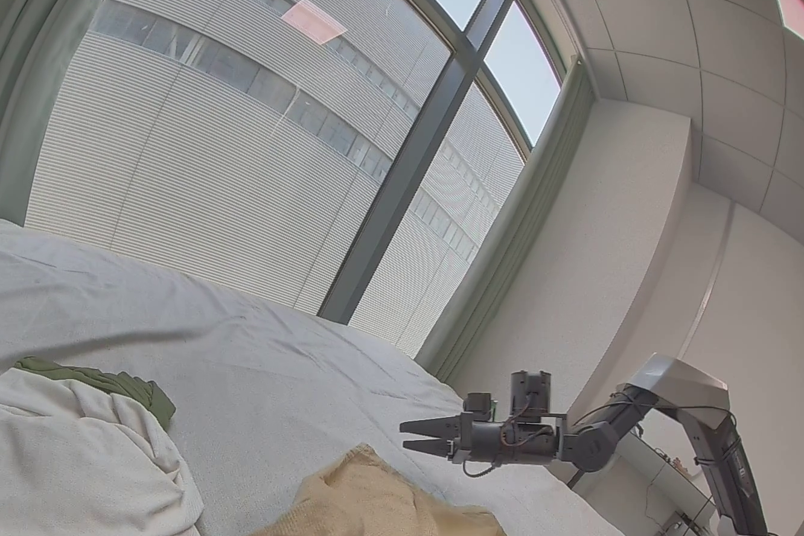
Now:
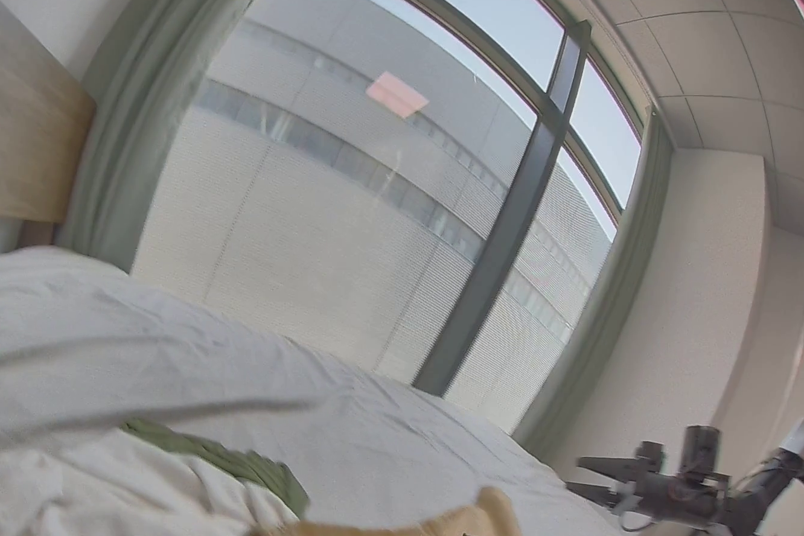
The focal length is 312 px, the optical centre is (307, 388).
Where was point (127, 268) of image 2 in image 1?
[20, 219]
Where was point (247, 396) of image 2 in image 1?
[131, 330]
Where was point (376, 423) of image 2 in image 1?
[262, 347]
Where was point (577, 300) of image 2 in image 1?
[481, 232]
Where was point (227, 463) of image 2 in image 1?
[100, 382]
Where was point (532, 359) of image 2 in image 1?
[434, 287]
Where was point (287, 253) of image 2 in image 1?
[182, 188]
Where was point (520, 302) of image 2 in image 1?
[422, 232]
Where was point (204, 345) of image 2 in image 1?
[95, 288]
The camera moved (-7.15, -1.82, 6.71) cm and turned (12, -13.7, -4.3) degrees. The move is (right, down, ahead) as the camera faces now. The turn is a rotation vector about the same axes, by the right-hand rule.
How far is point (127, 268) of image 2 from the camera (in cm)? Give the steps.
In image 1: (20, 219)
Lens distortion: too large to triangulate
Depth ≈ 86.7 cm
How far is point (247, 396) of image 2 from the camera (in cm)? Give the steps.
In image 1: (131, 330)
Lens distortion: too large to triangulate
Depth ≈ 44.5 cm
